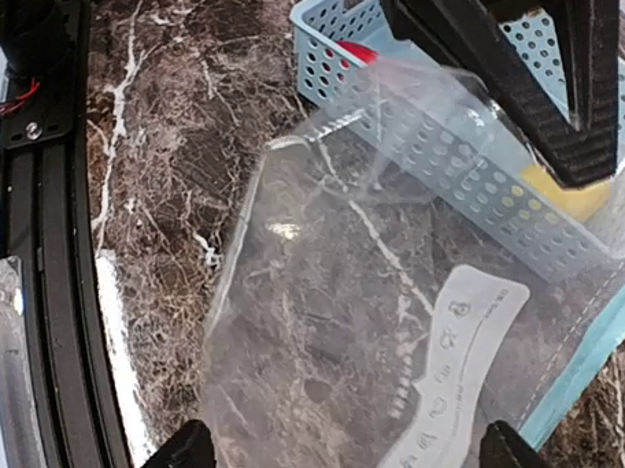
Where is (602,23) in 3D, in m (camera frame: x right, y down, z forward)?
(0.077, -0.055, 0.099)

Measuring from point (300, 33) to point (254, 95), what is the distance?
0.260 feet

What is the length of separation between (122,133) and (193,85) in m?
0.075

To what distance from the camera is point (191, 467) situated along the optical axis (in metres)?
0.084

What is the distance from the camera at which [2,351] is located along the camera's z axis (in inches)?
10.73

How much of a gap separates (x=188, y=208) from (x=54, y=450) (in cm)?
19.5

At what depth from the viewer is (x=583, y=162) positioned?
4.30 inches

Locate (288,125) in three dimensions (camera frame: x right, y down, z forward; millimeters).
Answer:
(-20, -88, 374)

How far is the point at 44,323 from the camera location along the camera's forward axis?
0.290 meters

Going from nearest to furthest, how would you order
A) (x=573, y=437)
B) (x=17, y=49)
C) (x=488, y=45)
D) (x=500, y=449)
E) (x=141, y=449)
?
(x=500, y=449)
(x=488, y=45)
(x=141, y=449)
(x=573, y=437)
(x=17, y=49)

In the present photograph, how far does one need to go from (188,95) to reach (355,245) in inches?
7.49

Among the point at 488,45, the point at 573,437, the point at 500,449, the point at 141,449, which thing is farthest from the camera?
the point at 573,437

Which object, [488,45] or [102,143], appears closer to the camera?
[488,45]

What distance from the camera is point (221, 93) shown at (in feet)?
1.251

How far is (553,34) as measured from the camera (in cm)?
37.2

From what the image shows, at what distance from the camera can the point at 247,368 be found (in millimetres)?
291

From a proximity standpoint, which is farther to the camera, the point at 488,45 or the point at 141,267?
the point at 141,267

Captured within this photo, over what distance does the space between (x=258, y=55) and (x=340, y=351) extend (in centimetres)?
26.8

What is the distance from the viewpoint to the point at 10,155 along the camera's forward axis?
0.338 metres

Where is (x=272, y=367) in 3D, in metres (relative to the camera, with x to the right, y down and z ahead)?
(-0.026, 0.086, 0.294)

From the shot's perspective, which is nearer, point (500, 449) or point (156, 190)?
point (500, 449)

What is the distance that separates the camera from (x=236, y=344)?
298 mm

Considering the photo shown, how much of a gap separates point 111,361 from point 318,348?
0.137 metres
